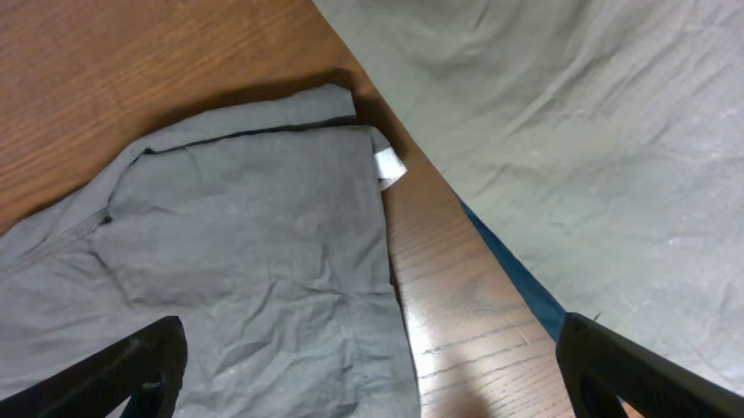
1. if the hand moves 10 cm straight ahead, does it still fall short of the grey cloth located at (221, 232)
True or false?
true
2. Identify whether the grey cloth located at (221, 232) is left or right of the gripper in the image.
left
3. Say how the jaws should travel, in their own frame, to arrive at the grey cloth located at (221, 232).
13.4 cm to the left, then 9.0 cm down, then 22.6 cm forward
